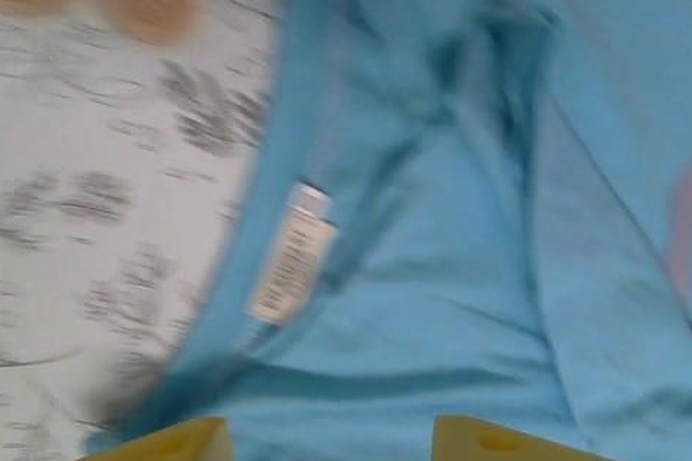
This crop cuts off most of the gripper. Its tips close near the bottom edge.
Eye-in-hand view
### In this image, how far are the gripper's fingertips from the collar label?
4.2in.

